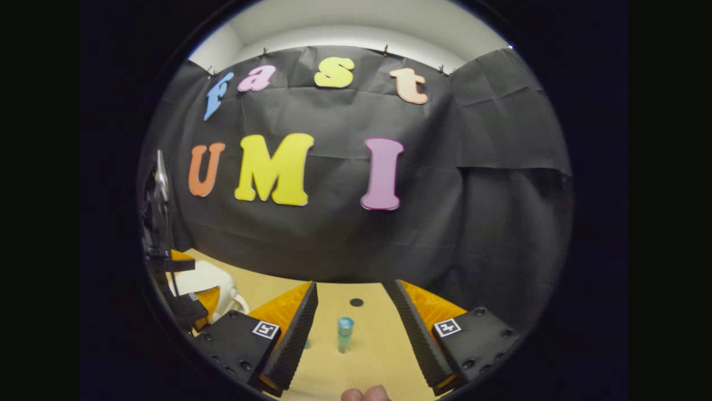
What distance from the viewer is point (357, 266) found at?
2.732 ft

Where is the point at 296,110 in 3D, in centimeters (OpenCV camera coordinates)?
(-27.3, -48.8, 76.5)

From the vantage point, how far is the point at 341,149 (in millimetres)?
785

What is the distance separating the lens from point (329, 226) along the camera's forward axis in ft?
2.612

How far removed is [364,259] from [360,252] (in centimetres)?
4.8

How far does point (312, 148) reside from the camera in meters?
0.774

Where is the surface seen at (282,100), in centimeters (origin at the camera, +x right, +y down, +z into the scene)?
(-35.7, -57.5, 76.0)

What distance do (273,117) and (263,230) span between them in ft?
1.993

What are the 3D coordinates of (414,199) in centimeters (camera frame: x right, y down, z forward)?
(27.2, -0.8, 84.4)

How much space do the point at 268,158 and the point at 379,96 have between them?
629 mm

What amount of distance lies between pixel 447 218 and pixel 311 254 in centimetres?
68.8

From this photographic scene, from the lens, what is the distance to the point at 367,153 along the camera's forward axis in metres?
0.797

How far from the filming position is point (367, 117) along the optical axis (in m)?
0.799

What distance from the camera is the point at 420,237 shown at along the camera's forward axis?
2.809 feet

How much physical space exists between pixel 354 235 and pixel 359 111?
65.4cm

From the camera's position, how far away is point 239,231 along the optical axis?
768mm

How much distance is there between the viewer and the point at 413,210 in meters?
0.844

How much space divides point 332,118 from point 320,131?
0.305ft
